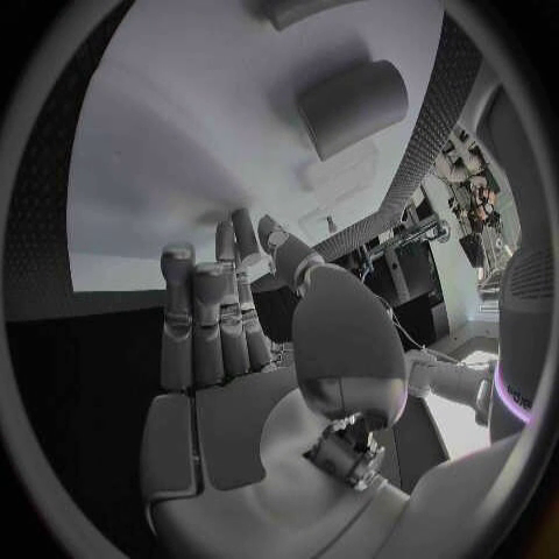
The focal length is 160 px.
From the camera's point of view, is the point at column 332, row 184 or the point at column 411, row 281 farther away?
1. the point at column 332, row 184 2. the point at column 411, row 281
2
What's the z-distance of the point at column 305, row 143 from the camera?
1. 5 cm 2. 10 cm 3. 2 cm
2
What's the distance from my viewpoint to the point at column 256, row 250?
1. 4 cm 2. 2 cm 3. 12 cm 4. 6 cm
3
camera to the point at column 368, row 269 distance pls
1. 100 cm 2. 65 cm
1
What is the depth value of the point at column 211, row 204?
1. 17 cm 2. 34 cm 3. 24 cm 4. 12 cm
4
How far is the point at column 162, row 157 from where the picture was taken?
1. 12 cm 2. 7 cm
2
How far is the point at column 256, row 250 located from the point at column 211, row 204?
1. 5 cm 2. 21 cm 3. 3 cm 4. 10 cm
1
